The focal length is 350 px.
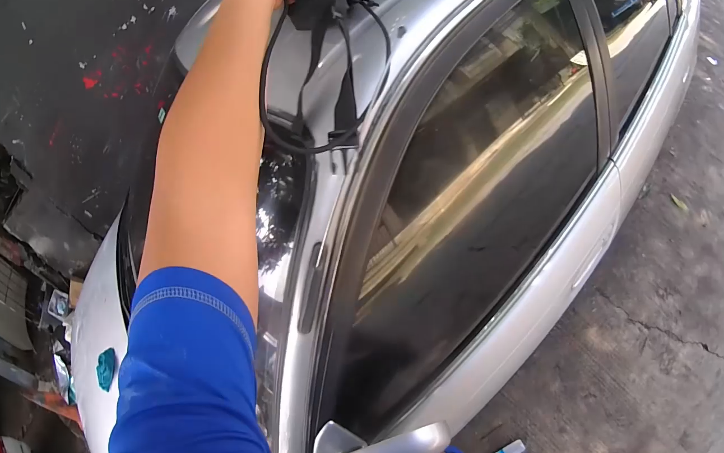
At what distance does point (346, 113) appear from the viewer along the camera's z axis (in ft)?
1.059

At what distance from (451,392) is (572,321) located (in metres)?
0.935

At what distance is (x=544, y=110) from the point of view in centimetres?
83.6

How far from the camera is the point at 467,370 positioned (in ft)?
1.922

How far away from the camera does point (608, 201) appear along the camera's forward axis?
0.618m

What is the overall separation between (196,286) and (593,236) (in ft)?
2.422

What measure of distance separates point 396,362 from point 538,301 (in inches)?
15.56

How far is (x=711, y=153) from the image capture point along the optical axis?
1.134m

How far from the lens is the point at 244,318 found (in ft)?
0.707

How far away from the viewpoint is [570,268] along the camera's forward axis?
61.7 cm

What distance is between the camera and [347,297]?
0.430m

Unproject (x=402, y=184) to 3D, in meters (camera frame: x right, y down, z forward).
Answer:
(0.123, -0.130, 1.059)

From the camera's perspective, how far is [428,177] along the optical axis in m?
1.131

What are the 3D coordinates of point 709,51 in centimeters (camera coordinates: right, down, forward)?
(255.3, -134.4, 131.8)

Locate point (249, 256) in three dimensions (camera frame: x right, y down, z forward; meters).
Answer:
(-0.085, 0.023, 0.251)
